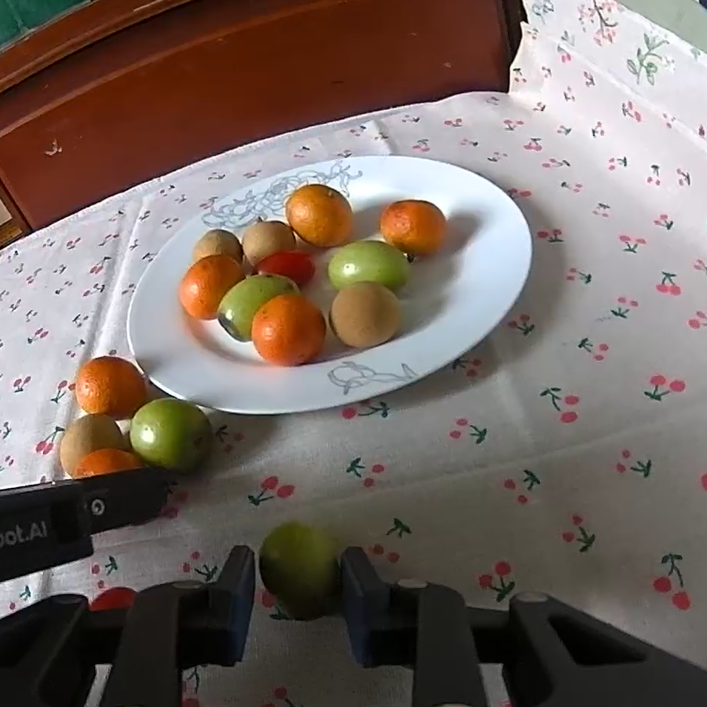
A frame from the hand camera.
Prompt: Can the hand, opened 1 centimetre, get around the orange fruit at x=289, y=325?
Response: nope

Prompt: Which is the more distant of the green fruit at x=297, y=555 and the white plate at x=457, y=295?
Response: the white plate

